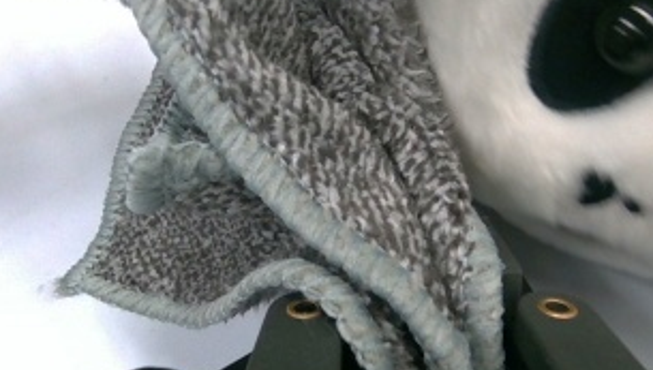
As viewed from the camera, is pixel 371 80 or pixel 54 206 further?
pixel 54 206

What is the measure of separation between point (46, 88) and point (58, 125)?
2.5 centimetres

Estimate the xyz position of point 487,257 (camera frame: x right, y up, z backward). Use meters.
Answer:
(0.026, -0.012, -0.074)

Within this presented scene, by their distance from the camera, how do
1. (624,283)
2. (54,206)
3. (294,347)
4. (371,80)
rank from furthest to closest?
(54,206)
(624,283)
(371,80)
(294,347)

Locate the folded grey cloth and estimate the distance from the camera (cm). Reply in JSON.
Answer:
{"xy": [287, 144], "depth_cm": 7.8}

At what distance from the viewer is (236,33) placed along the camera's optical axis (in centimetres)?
8.1

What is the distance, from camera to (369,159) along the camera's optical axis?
7.9 centimetres

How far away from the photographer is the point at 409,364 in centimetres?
6.9

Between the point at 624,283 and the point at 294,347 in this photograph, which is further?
the point at 624,283

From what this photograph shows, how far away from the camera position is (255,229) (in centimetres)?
9.1

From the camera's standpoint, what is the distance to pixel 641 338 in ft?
0.408

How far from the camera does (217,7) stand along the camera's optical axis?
8.0 cm

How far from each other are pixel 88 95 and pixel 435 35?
17.7 centimetres

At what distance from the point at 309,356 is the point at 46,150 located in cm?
18.4

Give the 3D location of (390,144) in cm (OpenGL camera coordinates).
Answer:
(1.1, 0.7, -8.2)

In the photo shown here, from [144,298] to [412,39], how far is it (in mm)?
79

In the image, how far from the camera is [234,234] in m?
0.092

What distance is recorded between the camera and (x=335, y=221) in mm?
74
